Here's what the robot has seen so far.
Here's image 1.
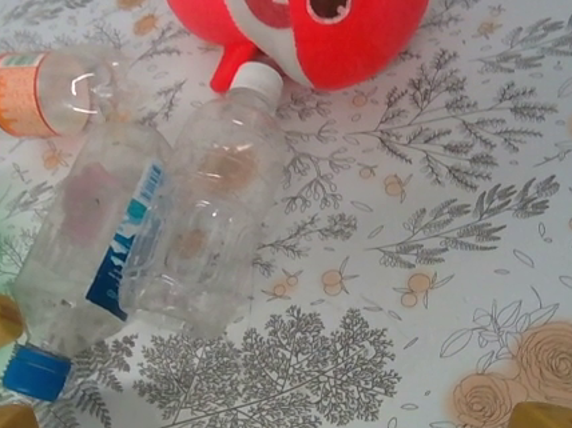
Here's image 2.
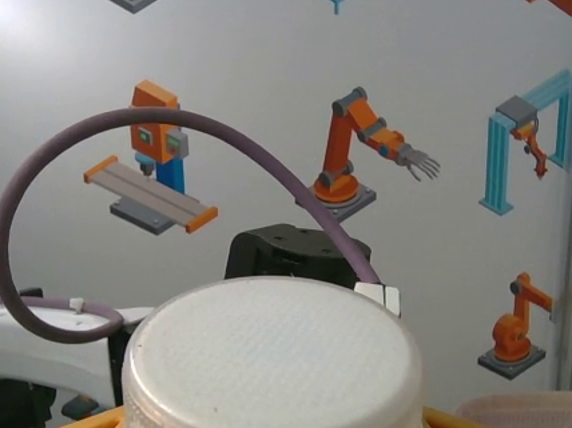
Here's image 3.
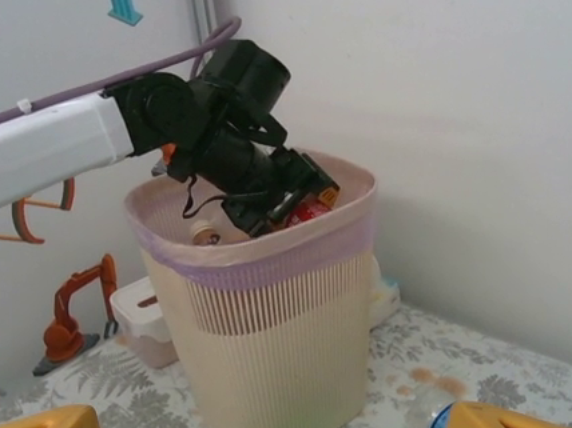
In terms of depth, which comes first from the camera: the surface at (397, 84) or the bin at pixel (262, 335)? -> bin at pixel (262, 335)
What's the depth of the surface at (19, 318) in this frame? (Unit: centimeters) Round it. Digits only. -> 81
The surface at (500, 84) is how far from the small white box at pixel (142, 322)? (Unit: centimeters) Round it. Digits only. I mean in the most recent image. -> 58
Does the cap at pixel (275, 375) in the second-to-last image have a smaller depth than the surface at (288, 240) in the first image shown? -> yes
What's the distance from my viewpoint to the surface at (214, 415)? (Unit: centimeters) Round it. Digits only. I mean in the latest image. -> 60
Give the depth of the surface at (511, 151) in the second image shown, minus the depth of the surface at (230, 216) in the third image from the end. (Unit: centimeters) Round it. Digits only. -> 56
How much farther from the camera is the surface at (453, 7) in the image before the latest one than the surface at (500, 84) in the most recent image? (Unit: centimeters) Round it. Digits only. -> 11
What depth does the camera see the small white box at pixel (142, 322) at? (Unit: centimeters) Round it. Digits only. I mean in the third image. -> 75
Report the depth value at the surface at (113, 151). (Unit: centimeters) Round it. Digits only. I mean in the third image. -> 41
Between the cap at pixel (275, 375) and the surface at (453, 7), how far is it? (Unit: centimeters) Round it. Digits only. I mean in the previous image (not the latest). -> 83
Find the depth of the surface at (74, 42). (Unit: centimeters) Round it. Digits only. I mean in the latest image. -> 79
